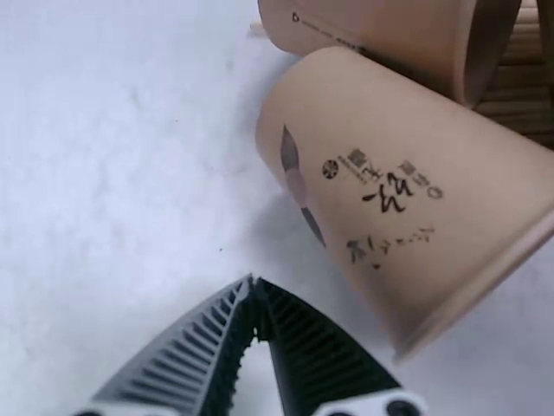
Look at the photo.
In this picture, how far from the camera is the spot at pixel (385, 92) in centimetres? -> 10.3 centimeters
Depth estimate for the spot at pixel (536, 104), please. I need it in centimetres. -> 14.1 centimeters
what is distance of the spot at pixel (251, 315) to the camera
I need it in centimetres. -> 12.0 centimeters
So how far is the spot at pixel (463, 360) from the spot at pixel (251, 315) in centimetres? -> 7.3 centimeters
Depth to the spot at pixel (463, 360), please. I need it in centimetres. -> 13.0 centimeters
So how far is the spot at pixel (461, 371) from the spot at pixel (90, 159) in centimetres? -> 16.6 centimeters
I want the one farther from the camera, the spot at pixel (461, 371) or the spot at pixel (46, 231). -> the spot at pixel (46, 231)
